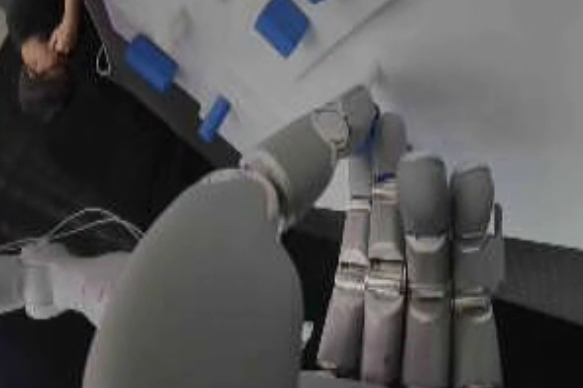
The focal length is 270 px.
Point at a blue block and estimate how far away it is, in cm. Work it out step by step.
Position in the image: (280, 22)
Edge pixels: (265, 6), (299, 40)
Span in pixels = √((299 − 265)² + (40 − 6)²) = 48 px
True span ≈ 2.0 cm
Distance = focal length × true span ÷ span in pixels = 270 × 2.0 ÷ 48 = 11.2 cm
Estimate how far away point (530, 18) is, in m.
0.064
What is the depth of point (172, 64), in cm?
26.5
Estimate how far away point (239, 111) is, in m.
0.275
